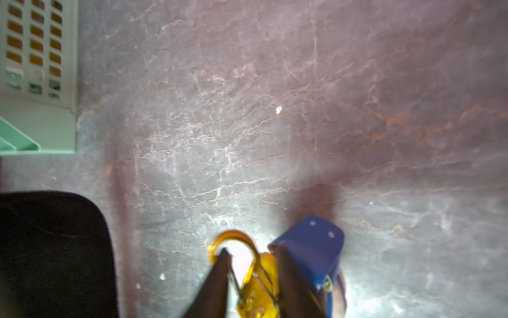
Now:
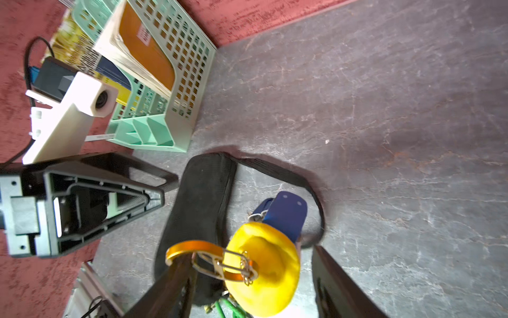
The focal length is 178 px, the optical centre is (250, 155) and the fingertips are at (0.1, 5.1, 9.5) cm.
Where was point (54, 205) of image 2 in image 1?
out of view
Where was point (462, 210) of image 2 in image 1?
[496, 204]
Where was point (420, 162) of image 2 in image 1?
[427, 129]
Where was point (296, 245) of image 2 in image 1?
out of view
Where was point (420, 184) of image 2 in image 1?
[429, 167]
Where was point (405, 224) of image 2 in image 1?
[408, 234]
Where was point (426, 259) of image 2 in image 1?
[439, 284]
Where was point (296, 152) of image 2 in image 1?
[233, 134]
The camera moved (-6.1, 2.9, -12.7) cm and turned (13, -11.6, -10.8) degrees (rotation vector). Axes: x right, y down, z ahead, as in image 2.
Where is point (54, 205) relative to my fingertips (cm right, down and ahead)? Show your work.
Match in image 1: out of view, so can't triangulate
Estimated depth ~ 12.7 cm
Right of the camera ~ -14.0 cm
Down from the camera ~ 3.3 cm
Offset = (right, down, depth) - fingertips = (-14.0, 3.3, 12.7) - (0.1, 5.1, 9.5) = (-14.1, -1.8, 3.2) cm
Is that point where the fingertips would close? no
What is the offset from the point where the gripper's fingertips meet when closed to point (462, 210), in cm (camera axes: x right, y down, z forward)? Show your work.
Match in image 1: (496, 204)
Lens distortion: small
Without the rotation = (496, 204) rotated by (-13, 11.6, 10.8) degrees = (684, 373)
Parallax in x = 684 - 462 = 222 px
Pixels from centre = 684 - 250 = 434 px
Depth = (focal length * move right - pixels from centre * move ahead) / parallax = (178 * (-6.1) - 434 * (-12.7)) / 222 = (-1085.8 - (-5511.8)) / 222 = 4426 / 222 = 19.9 cm
Right of the camera ~ 23.7 cm
Down from the camera ~ 5.7 cm
Offset = (right, down, depth) - fingertips = (23.7, 5.7, 19.9) - (0.1, 5.1, 9.5) = (23.6, 0.6, 10.4) cm
Is that point where the fingertips would close? no
